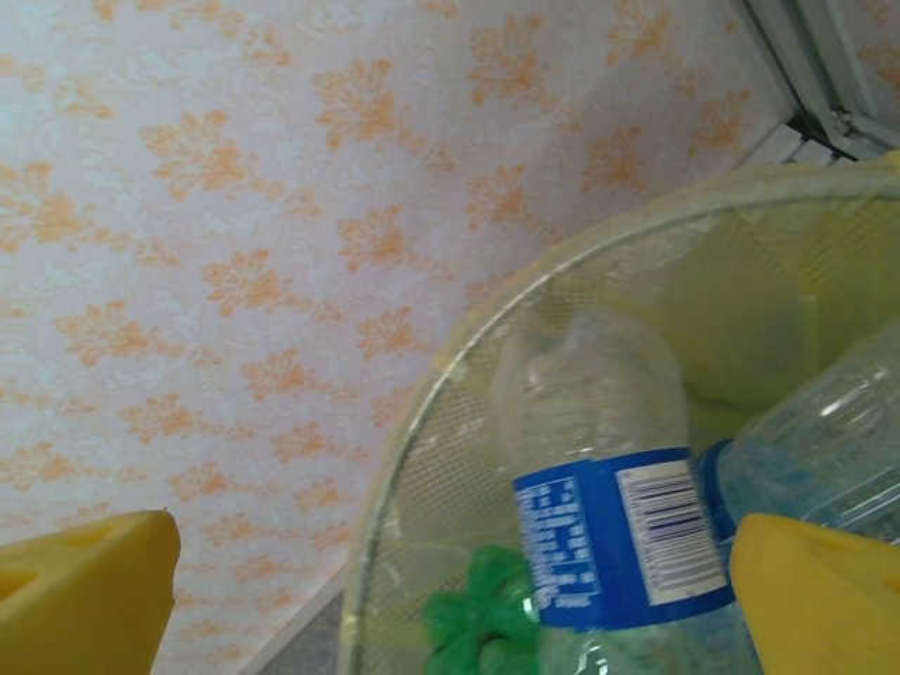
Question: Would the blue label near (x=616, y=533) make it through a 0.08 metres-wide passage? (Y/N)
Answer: Y

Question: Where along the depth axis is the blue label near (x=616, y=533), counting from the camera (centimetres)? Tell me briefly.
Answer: The blue label near (x=616, y=533) is at a depth of 14.1 centimetres.

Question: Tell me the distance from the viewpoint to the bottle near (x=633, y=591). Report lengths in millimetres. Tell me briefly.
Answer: From where the picture was taken, the bottle near (x=633, y=591) is about 136 millimetres away.

